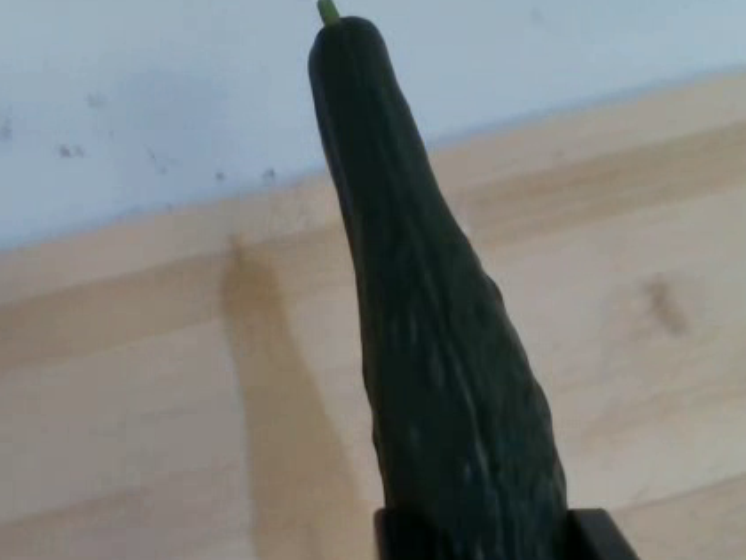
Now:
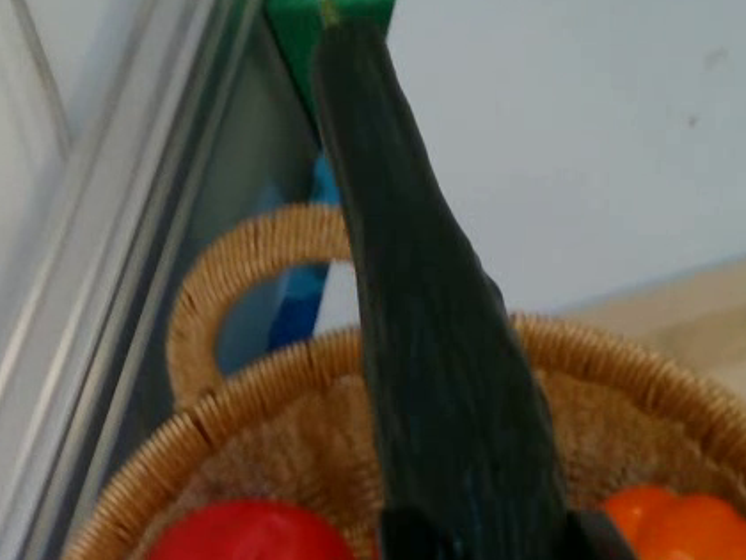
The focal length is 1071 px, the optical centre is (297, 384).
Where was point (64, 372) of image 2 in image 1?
out of view
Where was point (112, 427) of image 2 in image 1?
out of view
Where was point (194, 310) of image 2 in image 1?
out of view
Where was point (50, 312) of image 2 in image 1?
out of view
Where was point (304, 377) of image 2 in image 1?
out of view
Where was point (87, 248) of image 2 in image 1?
out of view
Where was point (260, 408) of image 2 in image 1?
out of view
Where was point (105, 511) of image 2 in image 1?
out of view
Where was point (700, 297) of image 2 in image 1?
out of view
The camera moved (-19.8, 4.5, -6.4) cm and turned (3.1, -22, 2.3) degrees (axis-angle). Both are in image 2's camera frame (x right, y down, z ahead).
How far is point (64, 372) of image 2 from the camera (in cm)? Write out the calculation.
Same point in image 1: out of view, so can't triangulate
Depth ~ 54.3 cm
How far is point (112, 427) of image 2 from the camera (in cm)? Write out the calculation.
Same point in image 1: out of view, so can't triangulate
Depth ~ 54.3 cm
